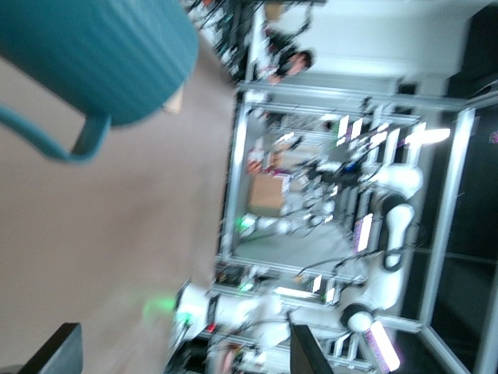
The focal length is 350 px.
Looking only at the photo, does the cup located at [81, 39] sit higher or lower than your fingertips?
higher

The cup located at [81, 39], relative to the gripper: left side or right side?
left

